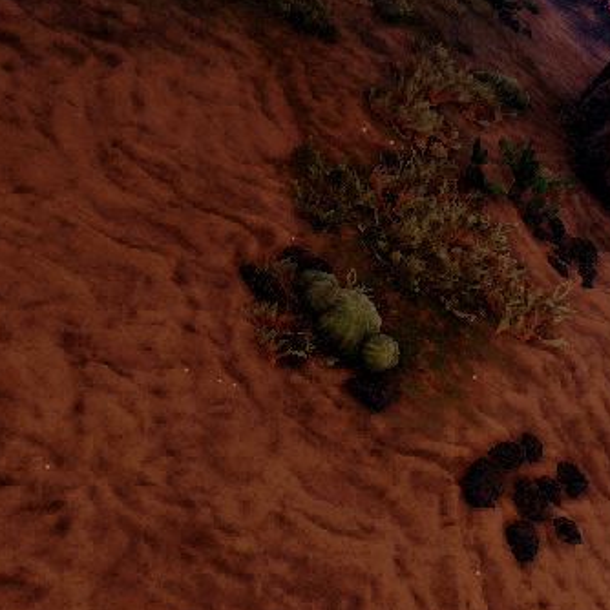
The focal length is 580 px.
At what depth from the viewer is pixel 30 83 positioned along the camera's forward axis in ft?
9.30

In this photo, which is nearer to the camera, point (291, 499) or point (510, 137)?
point (291, 499)

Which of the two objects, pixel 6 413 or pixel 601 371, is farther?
pixel 601 371

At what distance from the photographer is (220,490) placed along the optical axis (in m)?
1.86

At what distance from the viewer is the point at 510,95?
601 centimetres

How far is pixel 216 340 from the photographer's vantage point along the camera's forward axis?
7.49 feet

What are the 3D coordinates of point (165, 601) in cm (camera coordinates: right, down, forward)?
(-39, 83, 159)

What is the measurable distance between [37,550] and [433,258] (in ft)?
8.13

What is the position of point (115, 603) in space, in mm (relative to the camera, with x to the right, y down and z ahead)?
(-508, 808, 1532)

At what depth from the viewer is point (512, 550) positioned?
7.40 ft

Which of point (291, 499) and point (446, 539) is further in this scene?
point (446, 539)

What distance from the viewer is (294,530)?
190 cm

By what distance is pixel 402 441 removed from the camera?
2.41m

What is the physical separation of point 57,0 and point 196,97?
92cm

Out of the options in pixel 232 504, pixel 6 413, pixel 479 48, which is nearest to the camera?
pixel 6 413

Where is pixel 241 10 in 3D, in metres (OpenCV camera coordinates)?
(-0.46, -2.15, 4.45)

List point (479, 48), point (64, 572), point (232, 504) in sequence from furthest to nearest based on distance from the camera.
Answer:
point (479, 48) > point (232, 504) > point (64, 572)

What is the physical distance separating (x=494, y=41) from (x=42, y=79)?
665 centimetres

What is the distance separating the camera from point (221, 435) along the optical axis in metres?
2.02

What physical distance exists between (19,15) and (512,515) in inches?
134

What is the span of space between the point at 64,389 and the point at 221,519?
641mm

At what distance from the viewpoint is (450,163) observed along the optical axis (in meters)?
4.12

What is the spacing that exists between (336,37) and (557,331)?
10.0 feet
